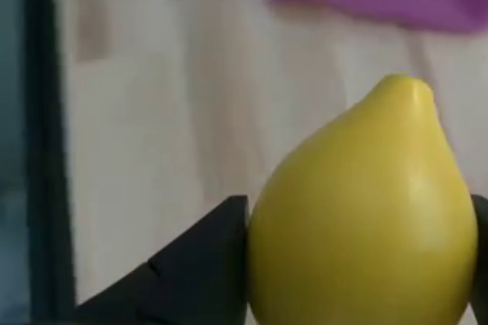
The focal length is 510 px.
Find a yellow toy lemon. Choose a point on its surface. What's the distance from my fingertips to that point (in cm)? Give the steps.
Where the fingertips would meet: at (368, 217), depth ≈ 10.9 cm
Yellow toy lemon: at (361, 251), depth ≈ 8.1 cm
Forward = object depth − fingertip depth = 8.1 − 10.9 = -2.8 cm
Right of the fingertips ≈ -0.4 cm
Down from the fingertips ≈ 0.1 cm
Straight-line distance = √(forward² + right² + down²) = √((-2.8)² + (-0.4)² + 0.1²) = 2.8 cm
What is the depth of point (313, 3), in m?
0.274
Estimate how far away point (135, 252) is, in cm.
23.4
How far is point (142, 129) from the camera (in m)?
0.251
